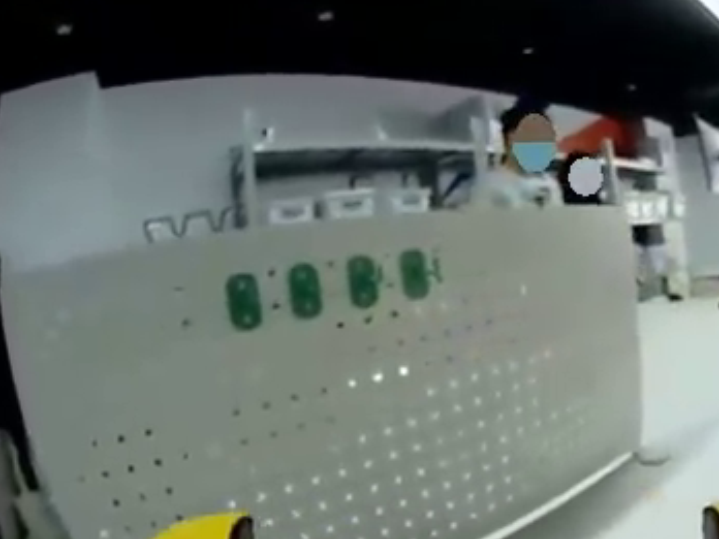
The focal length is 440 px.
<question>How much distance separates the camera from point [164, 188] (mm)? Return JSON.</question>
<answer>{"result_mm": 2610}</answer>
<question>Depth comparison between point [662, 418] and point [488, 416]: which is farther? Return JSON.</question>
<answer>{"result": "point [662, 418]"}</answer>
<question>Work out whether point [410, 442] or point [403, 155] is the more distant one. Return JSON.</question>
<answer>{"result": "point [403, 155]"}</answer>
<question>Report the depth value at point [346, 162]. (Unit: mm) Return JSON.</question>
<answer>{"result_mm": 2840}</answer>
